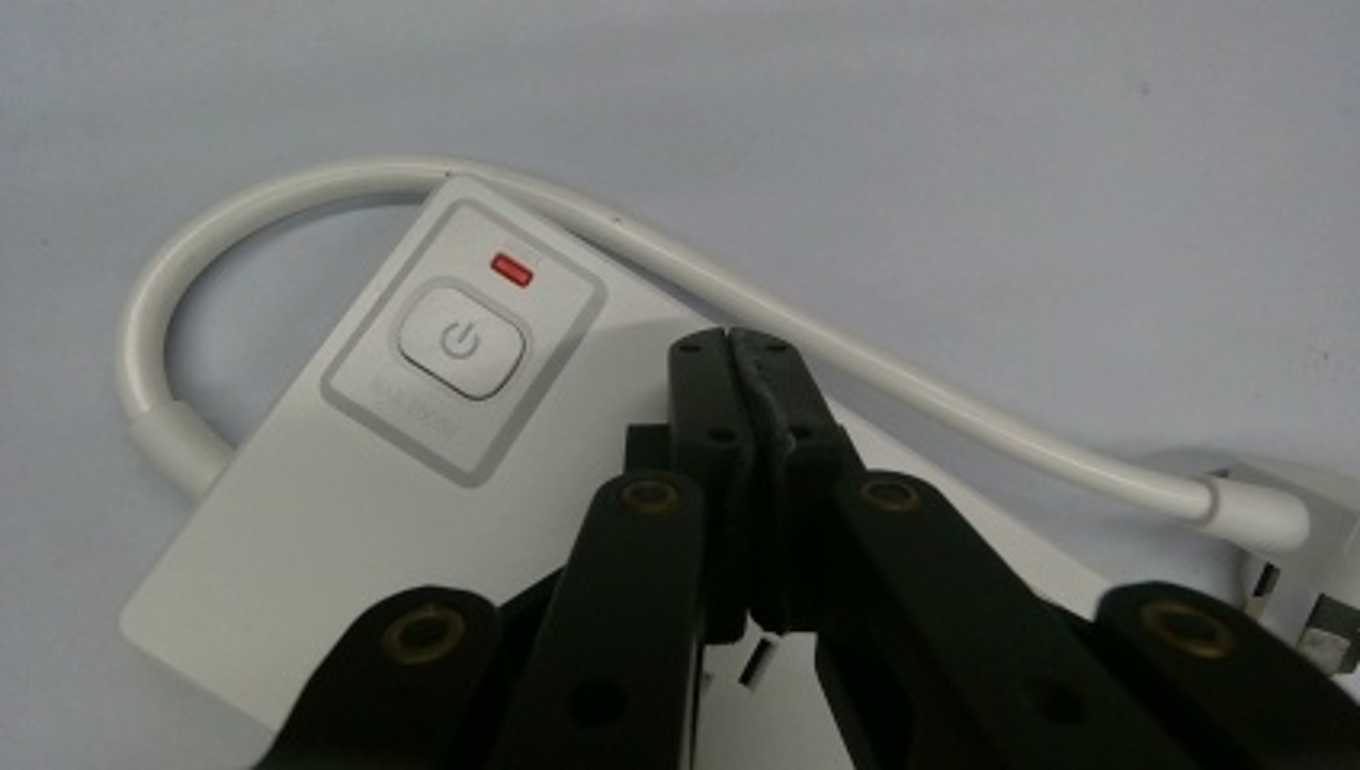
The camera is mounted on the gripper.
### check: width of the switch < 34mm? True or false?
True.

